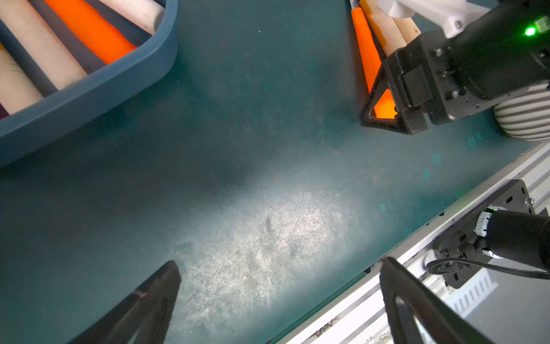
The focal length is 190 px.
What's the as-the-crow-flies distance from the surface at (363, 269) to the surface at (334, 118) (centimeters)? about 18.8 cm
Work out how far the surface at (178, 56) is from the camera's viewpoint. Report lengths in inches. about 8.0 in
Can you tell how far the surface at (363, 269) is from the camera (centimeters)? about 25.1 cm
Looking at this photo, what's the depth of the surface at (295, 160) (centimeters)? about 23.3 cm
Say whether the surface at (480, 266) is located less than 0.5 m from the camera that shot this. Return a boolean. true
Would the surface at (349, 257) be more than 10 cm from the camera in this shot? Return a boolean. true
